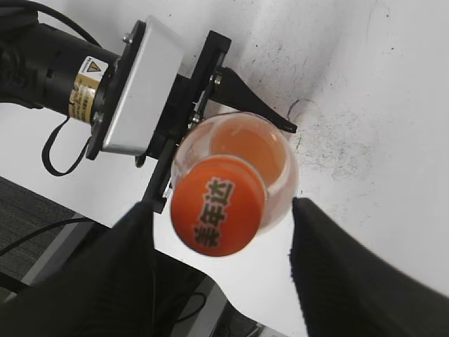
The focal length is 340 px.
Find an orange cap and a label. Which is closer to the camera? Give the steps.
Orange cap: pixel (219, 199), depth ~ 10.2 cm
Label: pixel (92, 69), depth ~ 22.6 cm
Compare the depths: 10.2 < 22.6
Answer: orange cap
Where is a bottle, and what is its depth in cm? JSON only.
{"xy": [234, 168], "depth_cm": 10.6}
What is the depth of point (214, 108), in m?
0.330
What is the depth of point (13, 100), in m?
0.237
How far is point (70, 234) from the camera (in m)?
0.695
